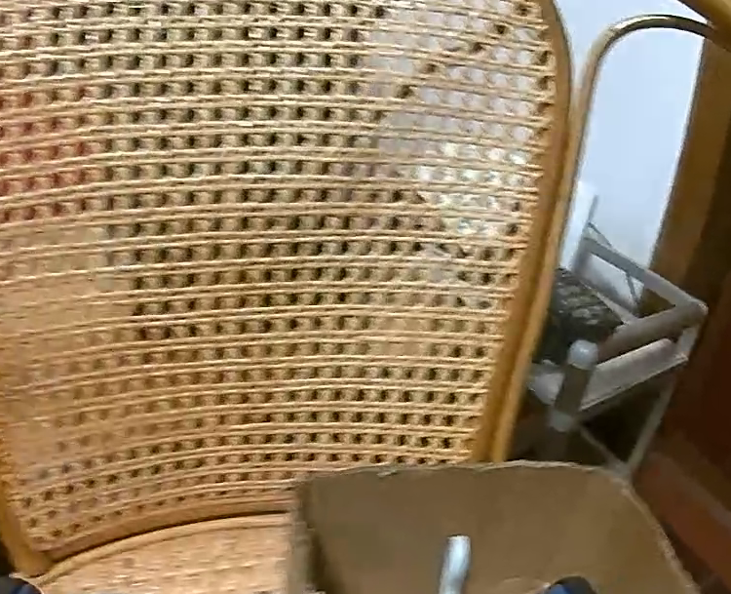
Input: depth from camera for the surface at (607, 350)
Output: approximately 631 mm
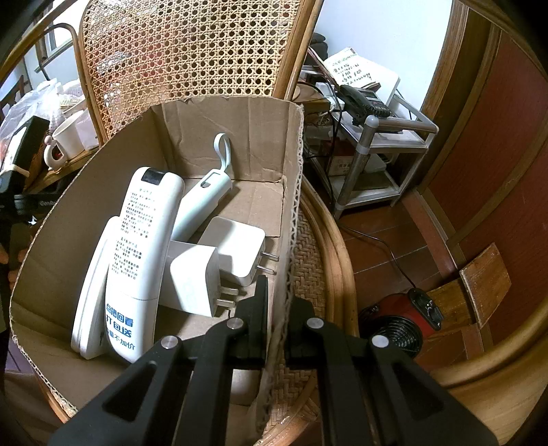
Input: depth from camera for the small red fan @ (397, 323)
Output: approximately 392 mm
